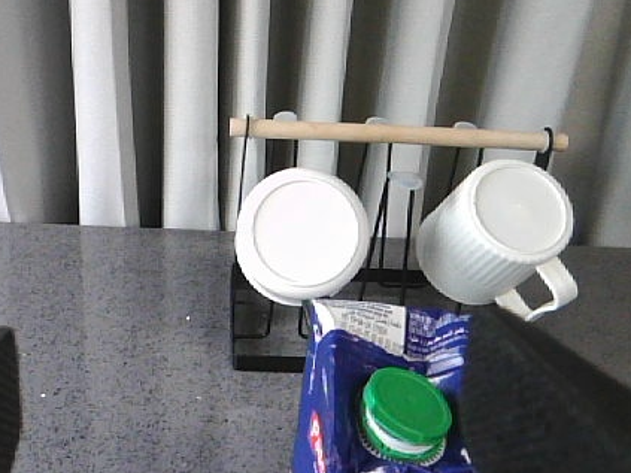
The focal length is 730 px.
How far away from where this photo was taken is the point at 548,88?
2.147 ft

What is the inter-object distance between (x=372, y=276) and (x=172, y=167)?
0.704 feet

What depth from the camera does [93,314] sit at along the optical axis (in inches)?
23.43

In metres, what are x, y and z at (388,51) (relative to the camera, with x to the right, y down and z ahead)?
(0.065, -0.164, 0.645)

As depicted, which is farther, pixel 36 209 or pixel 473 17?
pixel 36 209

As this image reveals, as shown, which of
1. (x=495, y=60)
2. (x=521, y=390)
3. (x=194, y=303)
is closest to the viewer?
(x=521, y=390)

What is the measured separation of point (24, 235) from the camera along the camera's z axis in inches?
27.15

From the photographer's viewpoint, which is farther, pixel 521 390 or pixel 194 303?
pixel 194 303

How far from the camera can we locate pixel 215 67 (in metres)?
0.635

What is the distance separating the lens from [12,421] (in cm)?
10.0

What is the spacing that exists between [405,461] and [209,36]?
45.2 cm

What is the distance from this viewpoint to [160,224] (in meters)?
0.757

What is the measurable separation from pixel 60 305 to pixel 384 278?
28.1 cm

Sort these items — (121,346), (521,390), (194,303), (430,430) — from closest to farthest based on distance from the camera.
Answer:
(521,390)
(430,430)
(121,346)
(194,303)

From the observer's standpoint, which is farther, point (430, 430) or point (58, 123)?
point (58, 123)

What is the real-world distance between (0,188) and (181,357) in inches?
10.67

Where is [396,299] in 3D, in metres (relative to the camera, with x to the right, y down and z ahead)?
(0.069, 0.054, 0.650)

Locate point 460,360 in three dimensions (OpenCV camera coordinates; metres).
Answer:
(0.053, 0.045, 0.278)

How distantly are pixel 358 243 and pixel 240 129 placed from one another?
0.125 metres

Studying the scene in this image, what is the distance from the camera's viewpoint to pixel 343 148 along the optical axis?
2.262ft

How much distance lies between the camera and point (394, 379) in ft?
0.875

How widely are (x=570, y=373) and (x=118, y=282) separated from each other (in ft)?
1.910

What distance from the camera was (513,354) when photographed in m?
0.096
